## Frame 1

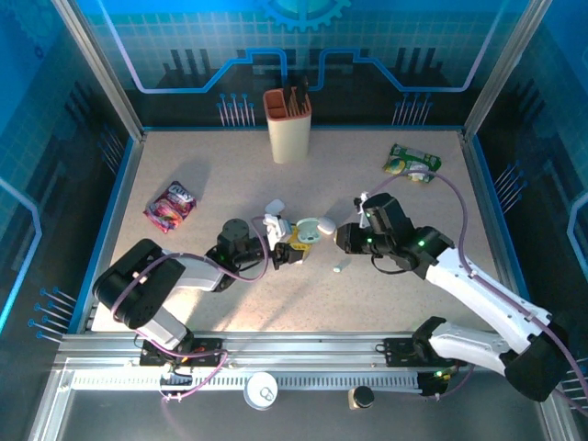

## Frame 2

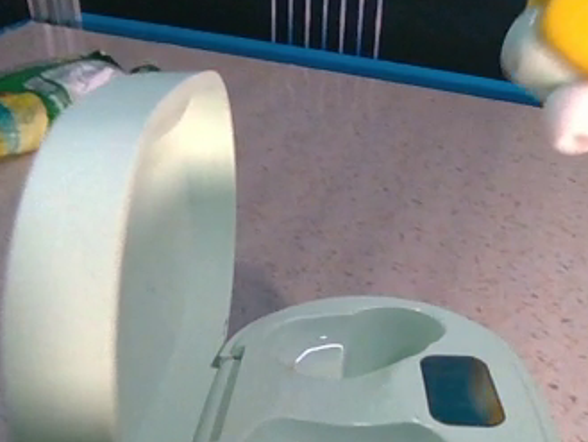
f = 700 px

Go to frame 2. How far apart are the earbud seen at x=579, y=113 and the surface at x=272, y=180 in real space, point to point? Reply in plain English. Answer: roughly 0.352 m
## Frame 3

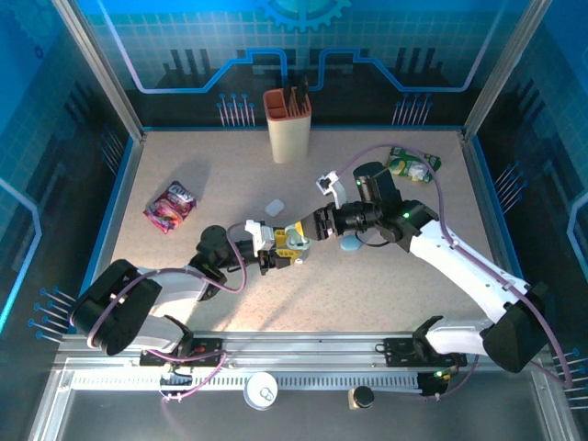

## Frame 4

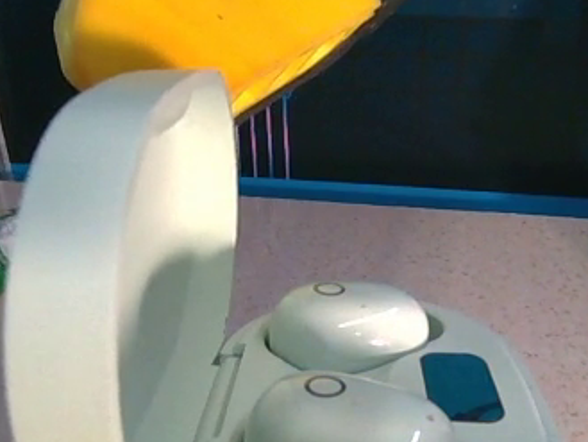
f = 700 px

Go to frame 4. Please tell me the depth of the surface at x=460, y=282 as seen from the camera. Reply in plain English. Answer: Looks like 0.525 m.
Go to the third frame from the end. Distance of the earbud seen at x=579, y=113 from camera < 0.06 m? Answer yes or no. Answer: no
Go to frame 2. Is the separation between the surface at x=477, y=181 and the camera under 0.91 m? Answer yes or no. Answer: yes
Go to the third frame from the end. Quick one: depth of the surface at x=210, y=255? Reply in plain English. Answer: About 0.099 m.
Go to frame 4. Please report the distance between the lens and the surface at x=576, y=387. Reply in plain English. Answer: Looks like 0.398 m.
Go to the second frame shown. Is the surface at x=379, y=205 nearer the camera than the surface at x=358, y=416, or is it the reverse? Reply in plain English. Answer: The closer one is the surface at x=358, y=416.
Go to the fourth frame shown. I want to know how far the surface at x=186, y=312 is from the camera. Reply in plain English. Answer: I'd say 0.088 m.
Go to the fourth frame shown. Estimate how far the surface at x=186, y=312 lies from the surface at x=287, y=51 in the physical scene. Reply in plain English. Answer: Just about 0.050 m.
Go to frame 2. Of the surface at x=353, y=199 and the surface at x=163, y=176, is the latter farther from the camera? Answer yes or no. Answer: no
